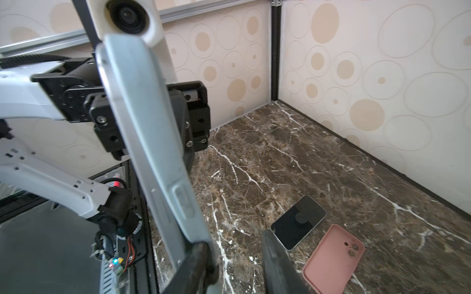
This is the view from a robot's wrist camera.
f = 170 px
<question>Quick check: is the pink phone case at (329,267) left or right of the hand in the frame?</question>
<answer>right</answer>
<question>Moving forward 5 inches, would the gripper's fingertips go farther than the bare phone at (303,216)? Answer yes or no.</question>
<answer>no</answer>
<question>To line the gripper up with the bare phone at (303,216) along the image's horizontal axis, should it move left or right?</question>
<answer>right</answer>
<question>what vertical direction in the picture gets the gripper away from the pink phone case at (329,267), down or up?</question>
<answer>up</answer>
